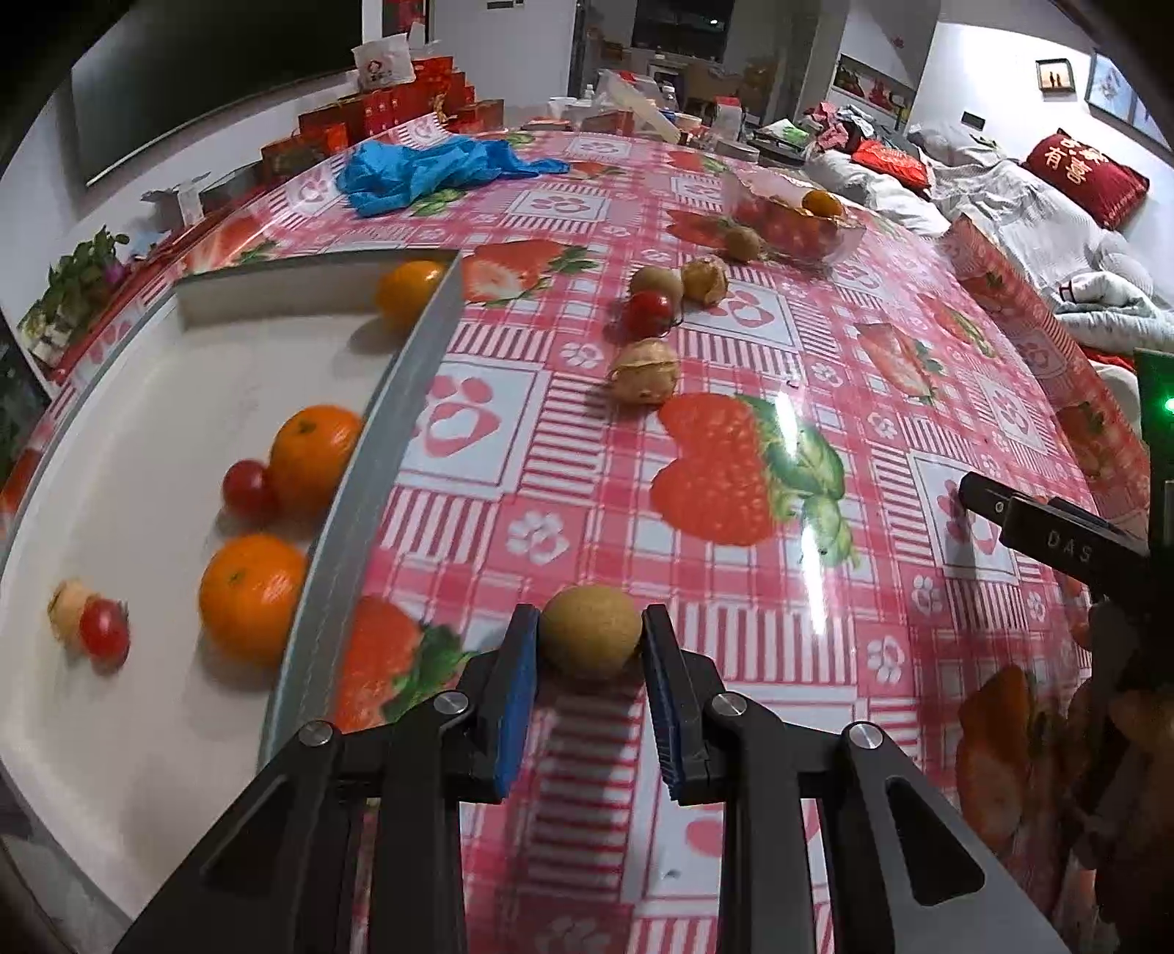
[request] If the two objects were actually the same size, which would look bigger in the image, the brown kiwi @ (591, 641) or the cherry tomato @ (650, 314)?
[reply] The brown kiwi.
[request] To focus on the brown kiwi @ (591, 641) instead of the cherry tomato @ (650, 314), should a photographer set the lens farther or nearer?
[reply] Nearer.
